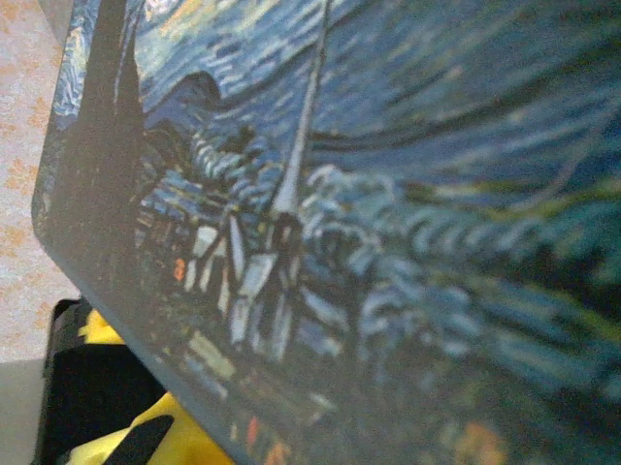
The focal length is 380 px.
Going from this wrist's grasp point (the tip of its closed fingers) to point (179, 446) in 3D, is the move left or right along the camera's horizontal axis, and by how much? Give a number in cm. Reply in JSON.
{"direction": "left", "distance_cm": 2.0}

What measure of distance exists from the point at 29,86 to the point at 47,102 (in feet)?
0.087

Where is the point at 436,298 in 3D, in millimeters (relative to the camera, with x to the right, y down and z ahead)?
(14, 8, 44)

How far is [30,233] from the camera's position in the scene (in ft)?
1.861

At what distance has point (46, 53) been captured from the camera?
1.775 feet

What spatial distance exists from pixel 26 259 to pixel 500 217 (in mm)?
699

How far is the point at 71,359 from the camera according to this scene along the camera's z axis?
155mm

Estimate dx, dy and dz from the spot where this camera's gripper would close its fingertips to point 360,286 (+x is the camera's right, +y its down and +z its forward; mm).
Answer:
(5, -28, -45)

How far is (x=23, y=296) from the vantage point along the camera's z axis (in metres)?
0.574

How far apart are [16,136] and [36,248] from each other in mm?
167

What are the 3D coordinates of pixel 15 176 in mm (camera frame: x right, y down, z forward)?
(-433, -76, 543)

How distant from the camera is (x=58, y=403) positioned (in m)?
0.146

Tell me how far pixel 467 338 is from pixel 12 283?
0.705 meters

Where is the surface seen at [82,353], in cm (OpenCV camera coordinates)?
(-9.7, 5.2, 15.8)

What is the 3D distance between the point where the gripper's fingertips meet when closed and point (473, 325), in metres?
0.060

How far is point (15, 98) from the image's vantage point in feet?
1.733

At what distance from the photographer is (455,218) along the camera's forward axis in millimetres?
44

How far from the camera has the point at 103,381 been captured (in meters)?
0.161

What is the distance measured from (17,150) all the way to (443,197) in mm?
673

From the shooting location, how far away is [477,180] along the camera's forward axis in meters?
0.044
